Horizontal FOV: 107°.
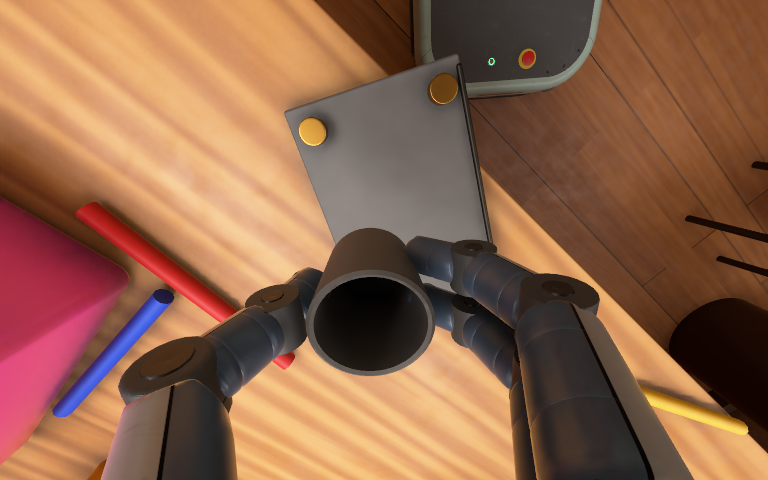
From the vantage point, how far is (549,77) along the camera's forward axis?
0.81 metres

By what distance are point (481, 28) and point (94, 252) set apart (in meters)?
0.91

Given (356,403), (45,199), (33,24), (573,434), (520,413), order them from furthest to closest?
1. (356,403)
2. (45,199)
3. (33,24)
4. (520,413)
5. (573,434)

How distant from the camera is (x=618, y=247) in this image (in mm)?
1294

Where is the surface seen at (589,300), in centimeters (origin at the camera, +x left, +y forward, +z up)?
(-4.9, 6.8, -1.4)

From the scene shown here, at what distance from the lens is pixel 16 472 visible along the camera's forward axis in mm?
324

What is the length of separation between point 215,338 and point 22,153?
0.26 m

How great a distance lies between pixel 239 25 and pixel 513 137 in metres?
1.12

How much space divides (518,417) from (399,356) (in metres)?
0.04

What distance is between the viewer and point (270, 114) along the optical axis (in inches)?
8.02

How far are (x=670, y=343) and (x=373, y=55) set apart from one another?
78.42 inches

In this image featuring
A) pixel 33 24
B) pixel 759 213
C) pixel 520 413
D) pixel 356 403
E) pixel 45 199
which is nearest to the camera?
pixel 520 413

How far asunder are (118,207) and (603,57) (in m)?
1.41

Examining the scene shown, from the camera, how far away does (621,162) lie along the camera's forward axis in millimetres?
1158

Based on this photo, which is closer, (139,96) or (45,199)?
(139,96)

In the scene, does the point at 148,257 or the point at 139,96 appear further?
the point at 148,257

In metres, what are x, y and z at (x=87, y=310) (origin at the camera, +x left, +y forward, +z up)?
(0.212, 0.206, -0.050)

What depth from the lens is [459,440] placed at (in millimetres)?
334

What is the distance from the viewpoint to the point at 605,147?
1.13 m

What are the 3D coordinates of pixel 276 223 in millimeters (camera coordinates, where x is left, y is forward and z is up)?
(87, 232, 13)

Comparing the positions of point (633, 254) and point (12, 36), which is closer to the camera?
point (12, 36)

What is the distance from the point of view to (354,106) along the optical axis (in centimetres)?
19.1

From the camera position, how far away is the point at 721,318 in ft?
4.40
